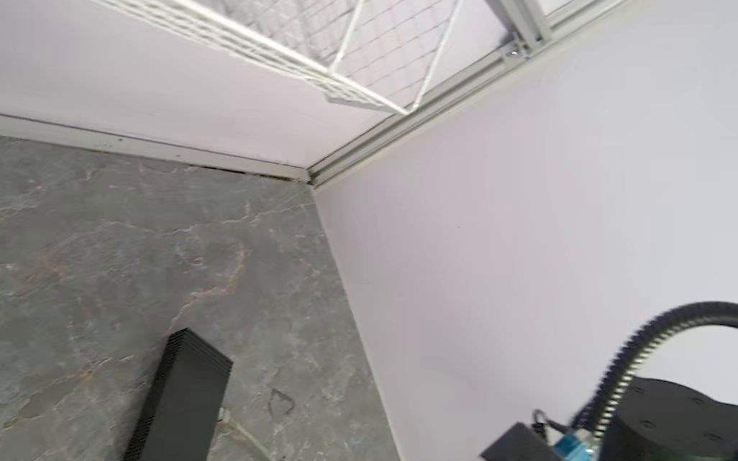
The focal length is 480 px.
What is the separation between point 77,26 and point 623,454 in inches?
18.21

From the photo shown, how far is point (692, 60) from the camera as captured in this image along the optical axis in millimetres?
673

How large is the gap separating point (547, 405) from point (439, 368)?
0.532 ft

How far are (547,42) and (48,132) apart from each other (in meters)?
0.634

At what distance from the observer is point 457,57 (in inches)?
28.59

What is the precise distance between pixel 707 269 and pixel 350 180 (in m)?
0.517

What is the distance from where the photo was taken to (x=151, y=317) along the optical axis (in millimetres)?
457

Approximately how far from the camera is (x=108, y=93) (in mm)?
465

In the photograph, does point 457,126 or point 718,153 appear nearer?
point 718,153

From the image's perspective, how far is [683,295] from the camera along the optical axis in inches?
26.56

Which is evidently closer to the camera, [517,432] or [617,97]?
[517,432]

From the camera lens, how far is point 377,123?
82.1cm

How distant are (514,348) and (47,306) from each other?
626 millimetres

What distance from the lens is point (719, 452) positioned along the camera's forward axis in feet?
0.789

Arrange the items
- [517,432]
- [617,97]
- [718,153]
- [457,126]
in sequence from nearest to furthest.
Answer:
[517,432], [718,153], [617,97], [457,126]

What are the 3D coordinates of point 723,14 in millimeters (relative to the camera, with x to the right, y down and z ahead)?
(423, -242, 660)

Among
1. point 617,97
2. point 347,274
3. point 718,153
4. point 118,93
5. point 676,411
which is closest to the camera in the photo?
point 676,411

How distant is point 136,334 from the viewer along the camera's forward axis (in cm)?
43.7

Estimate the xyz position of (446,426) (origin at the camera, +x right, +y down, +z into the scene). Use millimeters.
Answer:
(121, 300, 795)

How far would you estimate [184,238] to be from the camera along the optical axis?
1.755ft

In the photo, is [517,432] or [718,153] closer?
[517,432]

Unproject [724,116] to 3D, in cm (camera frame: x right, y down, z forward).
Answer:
(42.9, -12.8, 65.9)

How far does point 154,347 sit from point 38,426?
0.125 m
